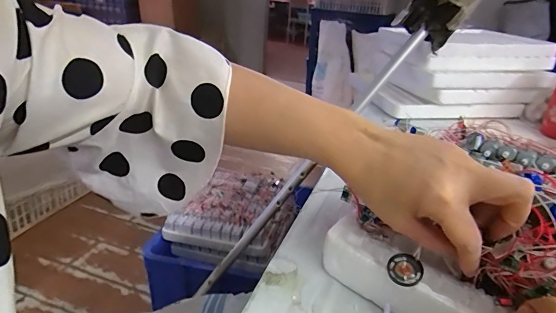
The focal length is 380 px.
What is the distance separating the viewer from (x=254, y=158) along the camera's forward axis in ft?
7.524

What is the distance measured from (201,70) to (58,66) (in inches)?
4.25

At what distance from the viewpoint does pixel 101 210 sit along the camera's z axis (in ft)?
5.480

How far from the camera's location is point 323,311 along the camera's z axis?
29.9 centimetres

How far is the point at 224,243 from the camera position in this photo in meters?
0.956

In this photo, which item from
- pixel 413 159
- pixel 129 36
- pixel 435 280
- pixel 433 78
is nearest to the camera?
pixel 413 159

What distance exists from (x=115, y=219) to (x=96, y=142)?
55.46 inches

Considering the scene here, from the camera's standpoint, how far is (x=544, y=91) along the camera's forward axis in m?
0.792

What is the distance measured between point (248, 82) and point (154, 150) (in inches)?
4.92

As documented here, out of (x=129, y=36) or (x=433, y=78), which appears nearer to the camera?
(x=129, y=36)

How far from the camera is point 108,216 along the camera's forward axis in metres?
1.633

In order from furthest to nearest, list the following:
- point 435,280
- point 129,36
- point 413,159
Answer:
point 129,36, point 435,280, point 413,159

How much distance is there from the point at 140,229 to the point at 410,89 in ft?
4.064

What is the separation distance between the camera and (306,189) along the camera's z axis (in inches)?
49.16

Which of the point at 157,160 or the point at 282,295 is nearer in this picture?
the point at 282,295

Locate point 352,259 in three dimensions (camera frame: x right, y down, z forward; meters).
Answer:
(0.062, 0.086, 0.312)

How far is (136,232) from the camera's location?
5.136ft

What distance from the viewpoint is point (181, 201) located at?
41.0cm

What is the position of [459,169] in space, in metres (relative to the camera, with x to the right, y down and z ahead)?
(0.121, 0.009, 0.243)

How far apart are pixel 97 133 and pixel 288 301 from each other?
0.218 meters

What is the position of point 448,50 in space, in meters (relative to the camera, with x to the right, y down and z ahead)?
(0.363, -0.226, 0.775)

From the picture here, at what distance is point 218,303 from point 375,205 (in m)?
0.559

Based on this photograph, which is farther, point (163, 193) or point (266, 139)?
point (163, 193)
